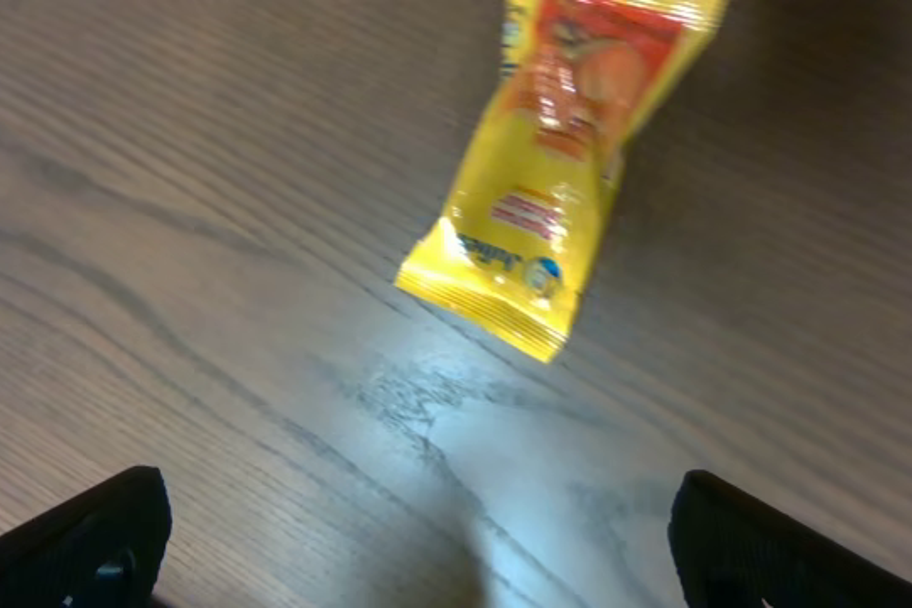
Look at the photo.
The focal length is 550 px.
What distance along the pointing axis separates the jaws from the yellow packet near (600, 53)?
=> I'd say 114mm.
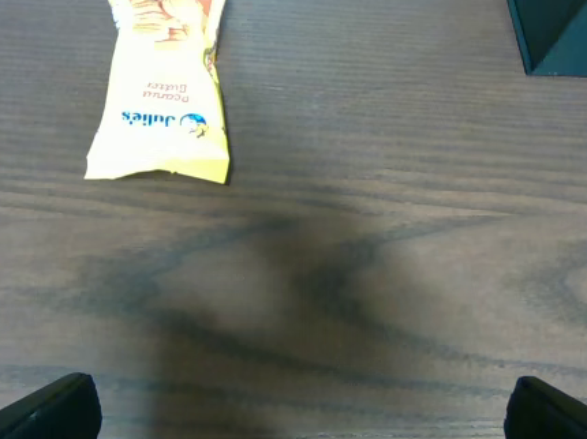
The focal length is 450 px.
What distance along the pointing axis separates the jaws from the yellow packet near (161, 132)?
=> I'd say 137mm.
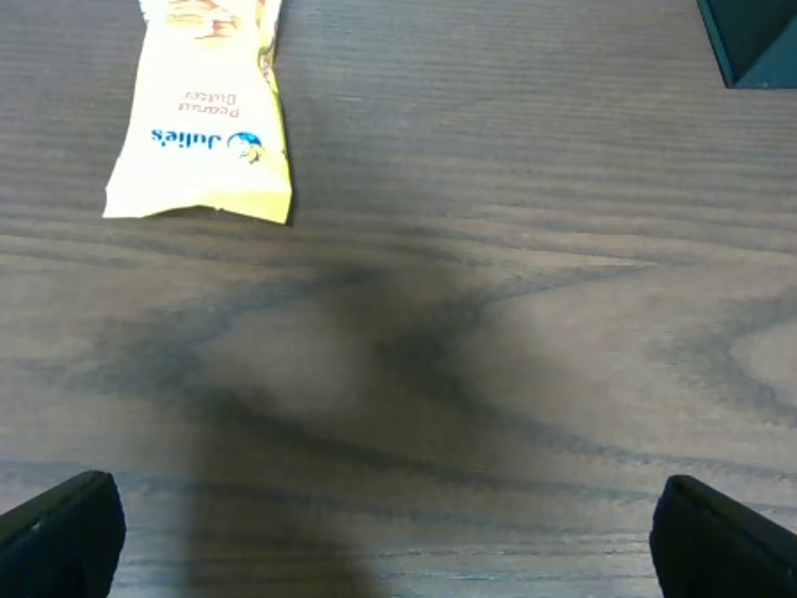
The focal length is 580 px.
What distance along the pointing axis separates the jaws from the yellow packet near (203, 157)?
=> I'd say 137mm.
